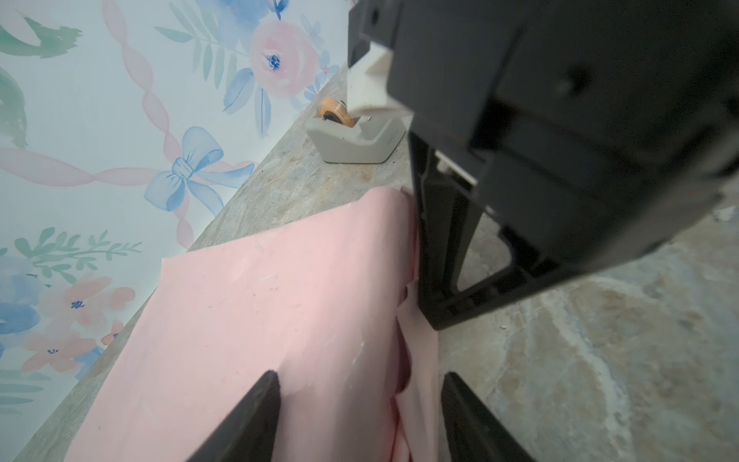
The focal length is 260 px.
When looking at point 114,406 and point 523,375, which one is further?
point 114,406

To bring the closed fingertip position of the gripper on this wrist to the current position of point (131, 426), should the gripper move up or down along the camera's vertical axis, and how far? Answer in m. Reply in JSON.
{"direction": "down", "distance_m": 0.045}

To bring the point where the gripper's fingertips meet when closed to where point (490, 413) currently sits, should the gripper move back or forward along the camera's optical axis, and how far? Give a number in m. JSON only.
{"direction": "back", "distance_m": 0.022}

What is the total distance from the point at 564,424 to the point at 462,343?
0.165ft

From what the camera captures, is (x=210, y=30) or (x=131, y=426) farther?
(x=210, y=30)

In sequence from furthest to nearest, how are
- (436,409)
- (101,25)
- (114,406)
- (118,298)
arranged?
(118,298) > (101,25) > (114,406) > (436,409)

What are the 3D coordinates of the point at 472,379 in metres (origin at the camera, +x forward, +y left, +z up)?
(0.134, -0.056, -0.069)

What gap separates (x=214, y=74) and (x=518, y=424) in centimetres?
57.6

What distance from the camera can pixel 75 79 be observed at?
34.8cm

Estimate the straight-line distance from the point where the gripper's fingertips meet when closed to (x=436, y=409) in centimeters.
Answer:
5.3

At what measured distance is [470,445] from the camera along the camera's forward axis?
71 mm

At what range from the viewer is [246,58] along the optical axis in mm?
473

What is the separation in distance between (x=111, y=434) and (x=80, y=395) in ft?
1.129

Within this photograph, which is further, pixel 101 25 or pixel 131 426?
pixel 101 25

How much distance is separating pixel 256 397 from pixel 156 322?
0.169 m

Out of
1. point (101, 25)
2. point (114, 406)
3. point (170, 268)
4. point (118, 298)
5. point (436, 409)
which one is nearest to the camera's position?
point (436, 409)

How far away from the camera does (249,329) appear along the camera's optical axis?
0.135 metres

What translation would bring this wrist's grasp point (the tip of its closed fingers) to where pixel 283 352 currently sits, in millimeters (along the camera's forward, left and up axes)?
(18, 34, 4)

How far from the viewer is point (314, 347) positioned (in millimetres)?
102

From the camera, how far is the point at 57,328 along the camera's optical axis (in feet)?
1.242

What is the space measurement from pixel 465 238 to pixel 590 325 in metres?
0.076

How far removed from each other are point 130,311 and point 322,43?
0.601 meters

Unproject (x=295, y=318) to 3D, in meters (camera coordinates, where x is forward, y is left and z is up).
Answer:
(0.121, 0.032, -0.036)

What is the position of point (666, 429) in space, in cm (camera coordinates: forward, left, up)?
(9.5, -11.2, -6.6)

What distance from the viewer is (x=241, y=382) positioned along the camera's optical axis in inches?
4.57

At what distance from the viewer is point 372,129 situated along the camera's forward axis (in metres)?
0.263

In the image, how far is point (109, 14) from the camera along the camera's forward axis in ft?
1.170
